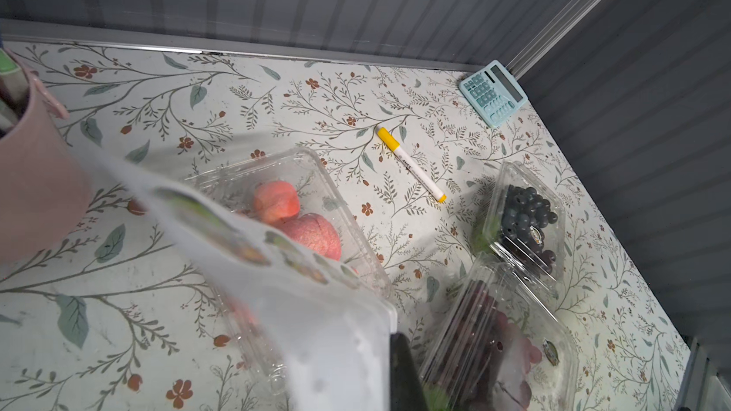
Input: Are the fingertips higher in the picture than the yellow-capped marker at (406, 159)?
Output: No.
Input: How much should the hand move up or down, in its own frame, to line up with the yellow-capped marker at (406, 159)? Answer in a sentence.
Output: The gripper's vertical error to the yellow-capped marker at (406, 159), expressed in its own frame, is 8.4 centimetres down.
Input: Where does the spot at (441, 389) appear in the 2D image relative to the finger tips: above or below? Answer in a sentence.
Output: In the 2D image, the spot at (441, 389) is below the finger tips.
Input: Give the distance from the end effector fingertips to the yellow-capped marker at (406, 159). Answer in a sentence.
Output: The distance separating the yellow-capped marker at (406, 159) from the fingertips is 35.7 centimetres.
